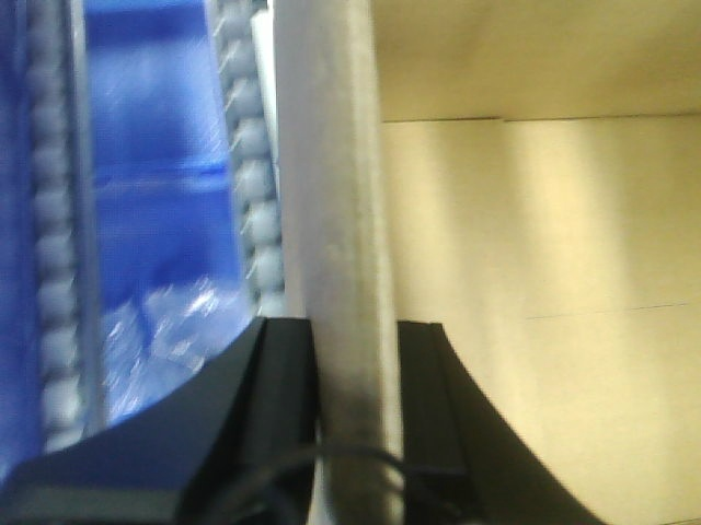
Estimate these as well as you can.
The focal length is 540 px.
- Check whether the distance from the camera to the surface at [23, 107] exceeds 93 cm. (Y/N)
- N
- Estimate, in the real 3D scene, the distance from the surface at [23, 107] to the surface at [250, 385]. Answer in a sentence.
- Going straight from the surface at [23, 107] to the surface at [250, 385] covers 40.6 cm.
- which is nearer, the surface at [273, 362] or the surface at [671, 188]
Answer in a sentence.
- Between the surface at [273, 362] and the surface at [671, 188], the one closer to the camera is the surface at [273, 362].
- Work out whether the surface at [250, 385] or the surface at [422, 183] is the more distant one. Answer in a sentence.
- Checking the surface at [250, 385] against the surface at [422, 183], the farther from the camera turns out to be the surface at [422, 183].
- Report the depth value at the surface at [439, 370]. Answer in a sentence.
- Along the camera's viewing axis, the surface at [439, 370] is 9.4 cm out.
